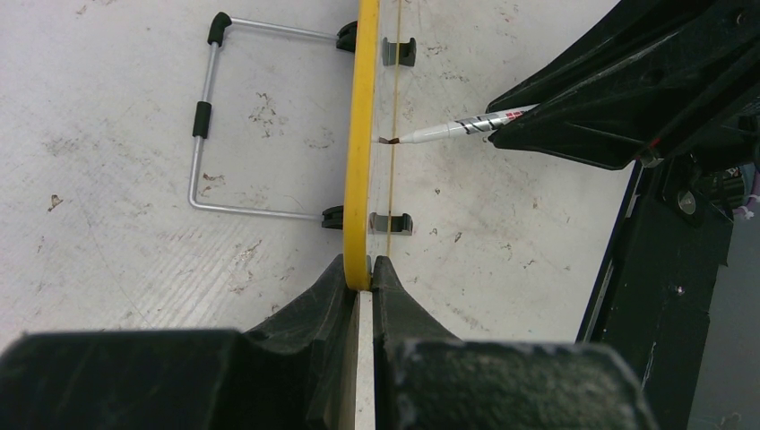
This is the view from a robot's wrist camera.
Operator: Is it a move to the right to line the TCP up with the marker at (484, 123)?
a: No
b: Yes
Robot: b
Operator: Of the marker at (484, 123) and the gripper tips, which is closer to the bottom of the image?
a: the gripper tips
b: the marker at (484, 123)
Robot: a
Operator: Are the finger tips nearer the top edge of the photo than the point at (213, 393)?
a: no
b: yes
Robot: b
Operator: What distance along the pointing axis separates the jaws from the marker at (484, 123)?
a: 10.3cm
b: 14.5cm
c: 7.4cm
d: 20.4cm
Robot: a
